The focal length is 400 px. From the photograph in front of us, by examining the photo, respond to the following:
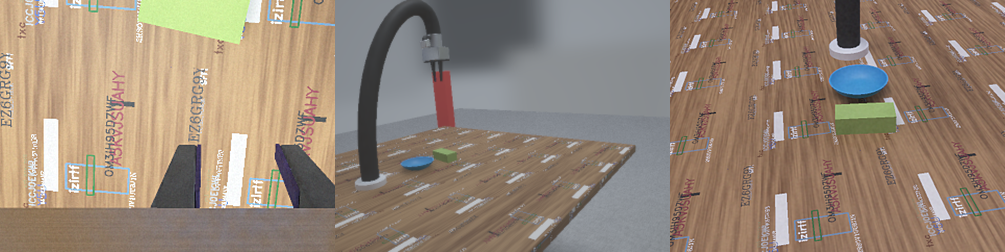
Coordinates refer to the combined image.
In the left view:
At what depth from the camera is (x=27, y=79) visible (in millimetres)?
441

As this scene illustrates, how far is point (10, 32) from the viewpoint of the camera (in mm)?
426

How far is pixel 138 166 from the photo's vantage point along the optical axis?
461 millimetres

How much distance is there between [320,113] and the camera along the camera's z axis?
0.421m

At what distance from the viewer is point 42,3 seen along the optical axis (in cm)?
41.3

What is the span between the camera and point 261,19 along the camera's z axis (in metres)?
0.396

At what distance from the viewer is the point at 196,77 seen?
42.2cm
